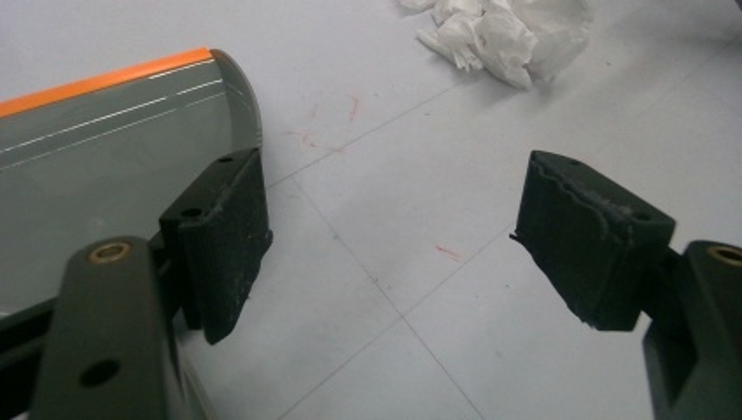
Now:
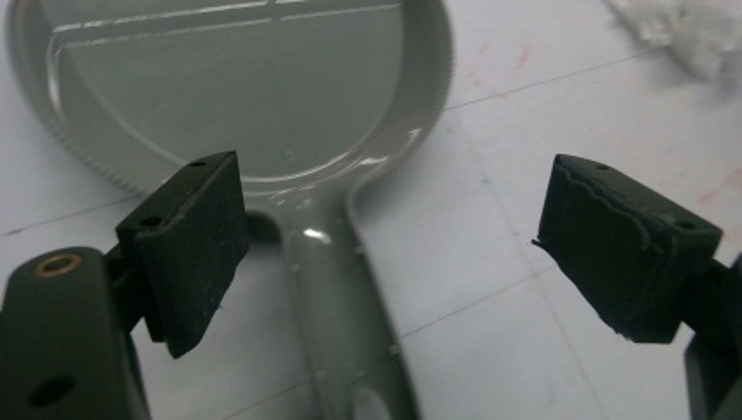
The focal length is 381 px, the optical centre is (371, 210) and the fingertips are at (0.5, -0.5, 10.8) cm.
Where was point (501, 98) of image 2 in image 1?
[339, 153]
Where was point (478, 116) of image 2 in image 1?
[319, 175]
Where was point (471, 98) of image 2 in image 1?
[310, 161]
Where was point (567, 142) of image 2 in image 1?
[411, 176]
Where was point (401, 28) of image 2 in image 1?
[229, 113]
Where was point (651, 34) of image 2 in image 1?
[465, 62]
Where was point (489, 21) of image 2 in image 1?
[315, 86]
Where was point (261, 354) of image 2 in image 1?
out of view
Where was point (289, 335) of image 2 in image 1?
out of view
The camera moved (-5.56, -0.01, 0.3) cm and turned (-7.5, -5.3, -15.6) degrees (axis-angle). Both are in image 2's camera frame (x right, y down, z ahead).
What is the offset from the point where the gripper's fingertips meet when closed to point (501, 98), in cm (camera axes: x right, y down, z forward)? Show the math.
Same point in image 1: (339, 153)
Lens distortion: small
With the camera's turn undone = (339, 153) rotated by (7.5, 5.3, 15.6) degrees = (397, 99)
Shift in x = 397 − 501 = -104 px
Pixels from centre = 397 − 371 = 26 px
Depth = (focal length × move right − pixels from centre × move ahead) ÷ shift = (381 × (-5.56) − 26 × 0.3) ÷ (-104) = (-2118.36 − 7.8) ÷ (-104) = -2126.16 ÷ (-104) = 20.4 cm
Right of the camera = (x − centre x) × depth ÷ focal length = (501 − 371) × 20.4 ÷ 381 = 7.0 cm
Down from the camera = (y − centre y) × depth ÷ focal length = (98 − 210) × 20.4 ÷ 381 = -6.0 cm
From the fingertips = (right, down, depth) − fingertips = (7.0, -6.0, 20.4) − (0.5, -0.5, 10.8) = (6.5, -5.5, 9.6) cm
Between the fingers? no
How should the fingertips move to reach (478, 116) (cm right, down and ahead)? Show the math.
Same point in image 1: (319, 175)
Lens distortion: small
With the camera's turn undone = (319, 175) rotated by (7.5, 5.3, 15.6) degrees = (372, 117)
Shift in x = 372 − 478 = -106 px
Pixels from centre = 372 − 371 = 1 px
Depth = (focal length × move right − pixels from centre × move ahead) ÷ shift = (381 × (-5.56) − 1 × 0.3) ÷ (-106) = (-2118.36 − 0.3) ÷ (-106) = -2118.66 ÷ (-106) = 20.0 cm
Right of the camera = (x − centre x) × depth ÷ focal length = (478 − 371) × 20.0 ÷ 381 = 5.6 cm
Down from the camera = (y − centre y) × depth ÷ focal length = (116 − 210) × 20.0 ÷ 381 = -4.9 cm
From the fingertips = (right, down, depth) − fingertips = (5.6, -4.9, 20.0) − (0.5, -0.5, 10.8) = (5.1, -4.4, 9.2) cm
Between the fingers? no
